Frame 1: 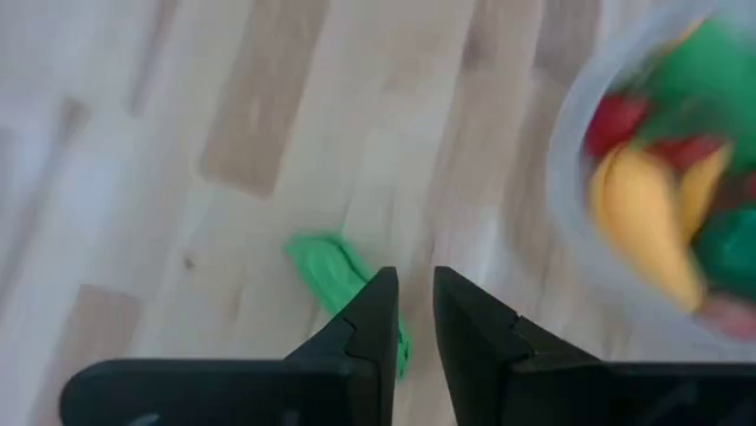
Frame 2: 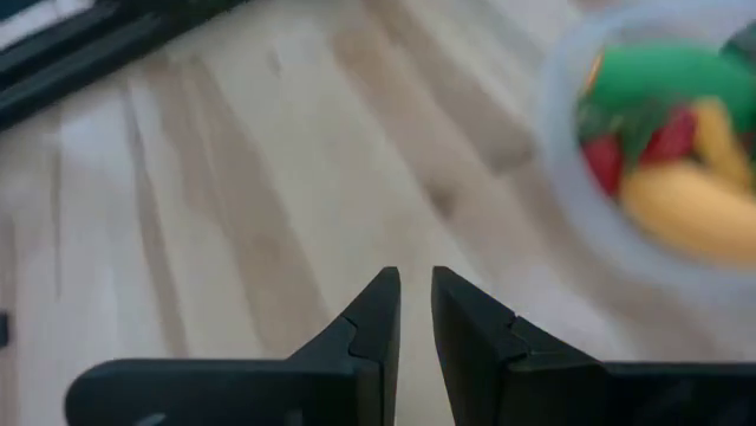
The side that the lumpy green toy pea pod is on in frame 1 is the right.
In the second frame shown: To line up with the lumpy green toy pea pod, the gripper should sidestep right.
